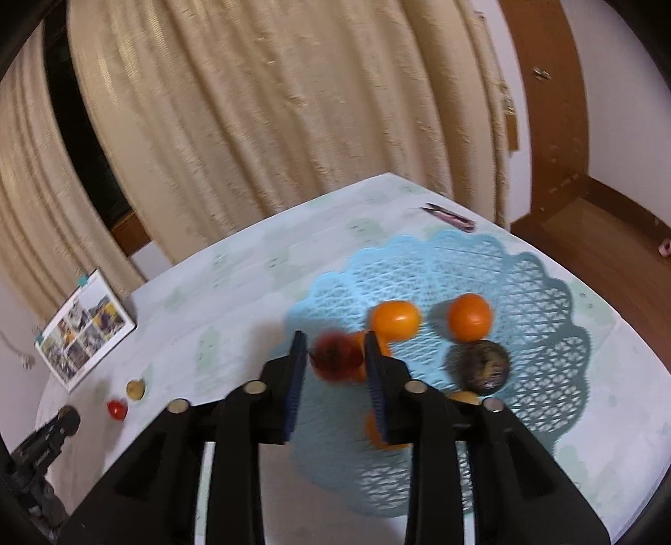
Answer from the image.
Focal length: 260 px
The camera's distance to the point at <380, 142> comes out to 67.8 cm.
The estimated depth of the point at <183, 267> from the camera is 45.9 cm.
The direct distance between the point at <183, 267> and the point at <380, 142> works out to 61.8 cm.
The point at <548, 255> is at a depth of 105.6 cm.
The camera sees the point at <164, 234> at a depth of 60.5 cm.
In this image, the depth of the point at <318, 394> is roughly 19.5 cm.
